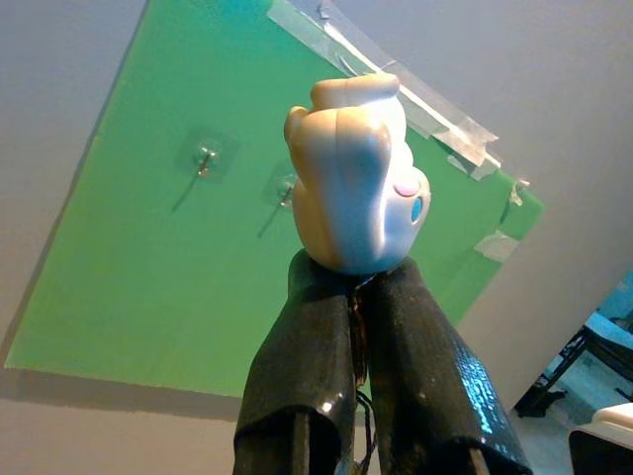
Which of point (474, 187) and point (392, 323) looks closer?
point (392, 323)

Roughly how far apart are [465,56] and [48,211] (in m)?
0.457

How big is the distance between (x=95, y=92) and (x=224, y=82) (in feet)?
0.341

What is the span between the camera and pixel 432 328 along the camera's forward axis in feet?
0.215

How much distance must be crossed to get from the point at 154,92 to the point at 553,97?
0.489 m

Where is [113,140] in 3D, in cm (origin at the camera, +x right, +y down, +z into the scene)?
(-17.7, -8.6, 34.2)

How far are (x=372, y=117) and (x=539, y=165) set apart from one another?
593 mm

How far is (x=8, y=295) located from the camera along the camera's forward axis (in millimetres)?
390

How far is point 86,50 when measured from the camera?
1.017 feet

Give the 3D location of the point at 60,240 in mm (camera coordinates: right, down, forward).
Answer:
(-240, 0, 370)

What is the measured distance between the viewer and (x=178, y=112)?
349mm

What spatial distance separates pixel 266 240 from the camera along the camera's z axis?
45.6 cm

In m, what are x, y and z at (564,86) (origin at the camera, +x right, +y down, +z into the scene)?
(0.321, -0.203, 0.524)

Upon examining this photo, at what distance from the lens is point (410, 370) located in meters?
0.060

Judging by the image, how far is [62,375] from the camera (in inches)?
18.32

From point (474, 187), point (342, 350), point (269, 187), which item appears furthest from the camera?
point (474, 187)

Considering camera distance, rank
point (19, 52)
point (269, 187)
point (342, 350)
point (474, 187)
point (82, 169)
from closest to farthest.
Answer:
point (342, 350) < point (19, 52) < point (82, 169) < point (269, 187) < point (474, 187)

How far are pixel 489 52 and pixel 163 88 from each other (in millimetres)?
361

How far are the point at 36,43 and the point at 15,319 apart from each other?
0.269 metres

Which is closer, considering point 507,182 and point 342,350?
point 342,350

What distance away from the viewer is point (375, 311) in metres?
0.076

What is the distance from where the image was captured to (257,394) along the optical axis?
6.1cm

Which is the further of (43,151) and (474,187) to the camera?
(474,187)
